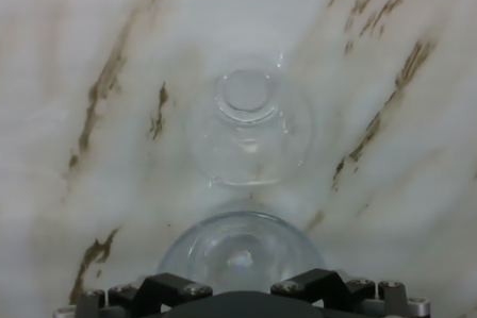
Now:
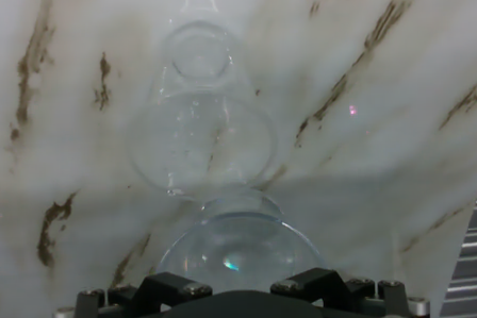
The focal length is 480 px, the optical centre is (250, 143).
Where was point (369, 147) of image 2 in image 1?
[406, 195]
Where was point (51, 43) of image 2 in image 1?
[121, 71]
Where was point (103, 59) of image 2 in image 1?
[163, 88]
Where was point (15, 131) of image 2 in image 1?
[74, 157]
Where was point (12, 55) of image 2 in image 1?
[85, 81]
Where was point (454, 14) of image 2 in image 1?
[475, 57]
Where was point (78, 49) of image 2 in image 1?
[143, 78]
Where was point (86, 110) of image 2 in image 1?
[141, 138]
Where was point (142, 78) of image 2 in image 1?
[194, 108]
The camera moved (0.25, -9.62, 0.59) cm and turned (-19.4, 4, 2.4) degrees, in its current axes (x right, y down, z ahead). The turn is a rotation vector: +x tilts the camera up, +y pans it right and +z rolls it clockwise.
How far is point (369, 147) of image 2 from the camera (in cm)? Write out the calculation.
In image 1: (406, 195)
Lens distortion: small
Without the rotation = (406, 195) rotated by (19.4, -4, -2.4) degrees = (371, 25)
Parallax in y = 25 − 147 = -122 px
Pixels from centre = 25 − 143 = -118 px
Depth = (focal length × move down − pixels from centre × move ahead) / parallax = (480 × (-9.62) − (-118) × 0.59) / (-122) = (-4617.6 − (-69.62)) / (-122) = -4547.98 / (-122) = 37.3 cm
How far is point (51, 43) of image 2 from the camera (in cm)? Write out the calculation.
In image 1: (121, 71)
Lens distortion: small
Without the rotation = (121, 71) rotated by (19.4, -4, -2.4) degrees = (59, -108)
Parallax in y = -108 − 43 = -151 px
Pixels from centre = -108 − 143 = -251 px
Depth = (focal length × move down − pixels from centre × move ahead) / parallax = (480 × (-9.62) − (-251) × 0.59) / (-151) = (-4617.6 − (-148.09)) / (-151) = -4469.51 / (-151) = 29.6 cm
